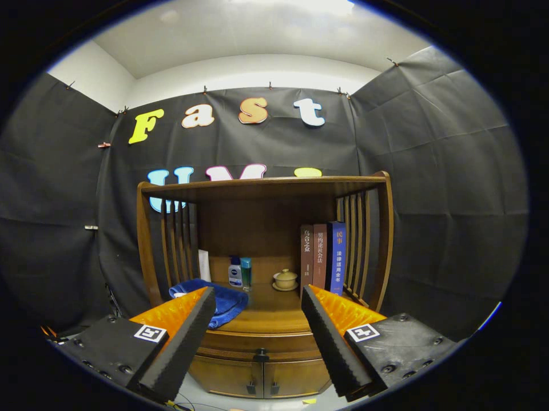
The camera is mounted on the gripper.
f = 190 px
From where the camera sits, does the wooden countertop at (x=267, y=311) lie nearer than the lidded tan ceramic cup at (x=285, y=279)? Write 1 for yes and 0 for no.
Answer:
1
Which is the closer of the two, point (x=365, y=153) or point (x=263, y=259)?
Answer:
point (x=263, y=259)
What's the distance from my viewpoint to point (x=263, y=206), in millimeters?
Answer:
692mm
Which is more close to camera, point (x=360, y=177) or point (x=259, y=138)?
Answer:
point (x=360, y=177)
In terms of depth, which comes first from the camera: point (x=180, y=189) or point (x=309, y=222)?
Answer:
point (x=180, y=189)
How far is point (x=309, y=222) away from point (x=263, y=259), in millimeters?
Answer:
230mm
